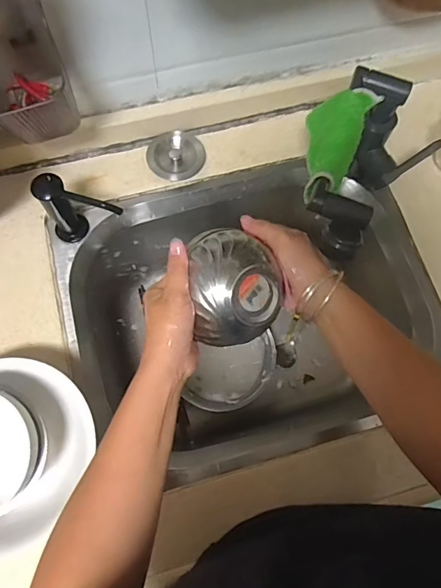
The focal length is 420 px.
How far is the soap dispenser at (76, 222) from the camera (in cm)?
55.0
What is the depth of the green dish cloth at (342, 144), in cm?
49.2
